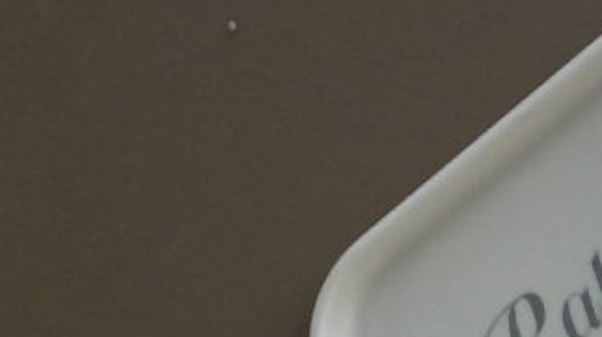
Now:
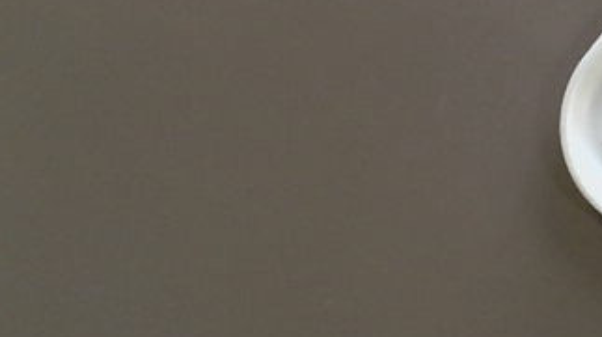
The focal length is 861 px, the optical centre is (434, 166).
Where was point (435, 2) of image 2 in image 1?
[189, 113]
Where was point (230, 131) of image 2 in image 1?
out of view
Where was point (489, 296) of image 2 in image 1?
out of view
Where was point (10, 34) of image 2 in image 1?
out of view
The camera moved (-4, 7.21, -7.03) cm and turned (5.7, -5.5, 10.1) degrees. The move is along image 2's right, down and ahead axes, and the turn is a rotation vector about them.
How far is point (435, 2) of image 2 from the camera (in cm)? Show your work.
Match in image 1: (189, 113)
Lens distortion: small
Without the rotation = (189, 113) rotated by (-5.7, 5.5, -10.1) degrees = (278, 234)
Disparity in y = 234 − 2 = 232 px
Pixels from centre = 234 − 166 = 68 px
Depth = (focal length × move down − pixels from centre × move ahead) / disparity = (861 × 7.21 − 68 × (-7.03)) / 232 = (6207.81 − (-478.04)) / 232 = 6685.85 / 232 = 28.8 cm
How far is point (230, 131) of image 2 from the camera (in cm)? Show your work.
Match in image 1: out of view, so can't triangulate
Estimated depth ≈ 30.5 cm
